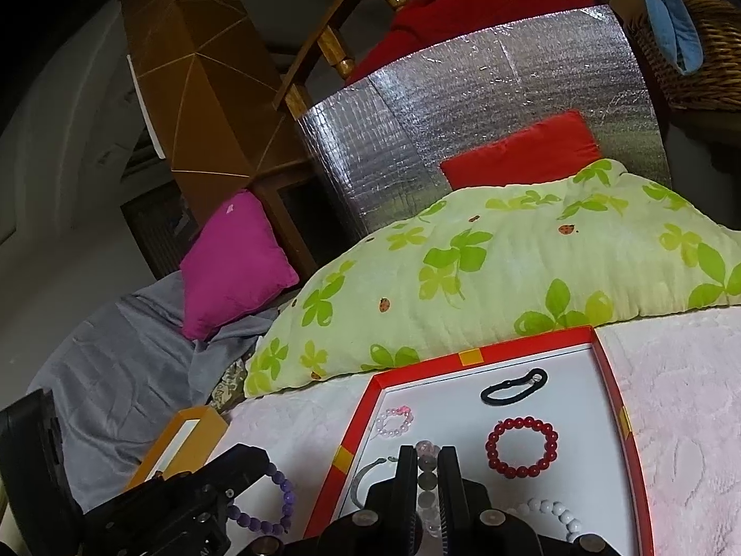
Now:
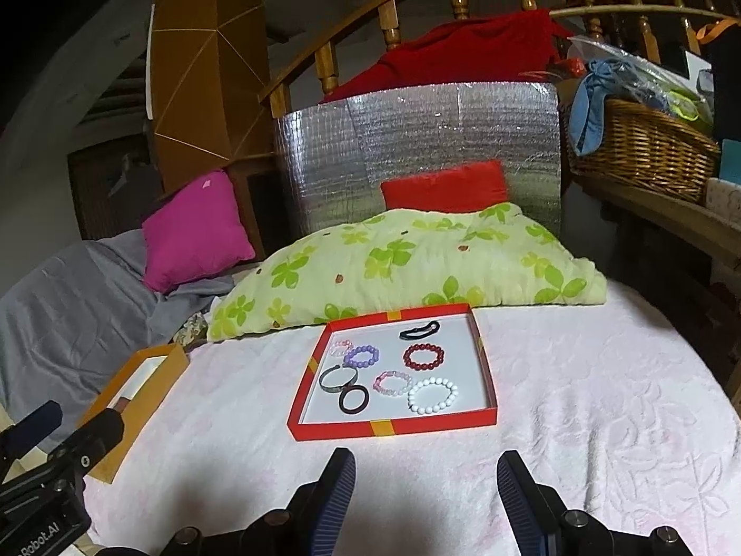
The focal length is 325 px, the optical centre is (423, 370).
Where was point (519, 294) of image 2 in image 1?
[664, 297]
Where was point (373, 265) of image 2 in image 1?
[432, 276]
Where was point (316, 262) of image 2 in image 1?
[354, 283]
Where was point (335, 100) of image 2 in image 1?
[356, 82]
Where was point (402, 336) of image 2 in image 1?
[485, 399]
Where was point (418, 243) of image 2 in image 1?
[496, 231]
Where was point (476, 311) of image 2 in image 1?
[602, 332]
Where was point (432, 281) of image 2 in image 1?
[526, 291]
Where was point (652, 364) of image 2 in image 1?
out of view
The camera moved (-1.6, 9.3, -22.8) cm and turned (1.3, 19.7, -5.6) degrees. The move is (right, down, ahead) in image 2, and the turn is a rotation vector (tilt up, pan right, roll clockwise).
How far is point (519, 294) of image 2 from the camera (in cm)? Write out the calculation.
Same point in image 1: (664, 297)
Lens distortion: too large to triangulate
Depth by eye ≈ 59.0 cm
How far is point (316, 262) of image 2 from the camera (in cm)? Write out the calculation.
Same point in image 1: (354, 283)
Lens distortion: too large to triangulate
Depth by eye ≈ 64.0 cm
